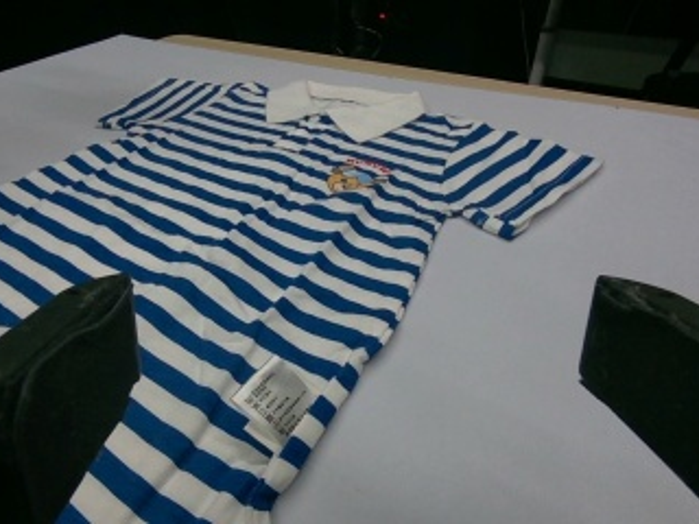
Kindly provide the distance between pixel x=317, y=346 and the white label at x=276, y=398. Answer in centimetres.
~3.9 centimetres

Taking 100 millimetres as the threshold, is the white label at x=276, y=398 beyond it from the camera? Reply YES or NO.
YES

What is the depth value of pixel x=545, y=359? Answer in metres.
~0.202 metres

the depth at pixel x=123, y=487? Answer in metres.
~0.153 metres

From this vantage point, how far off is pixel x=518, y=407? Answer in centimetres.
~18.4 centimetres

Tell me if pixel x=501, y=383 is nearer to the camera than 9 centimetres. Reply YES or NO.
NO

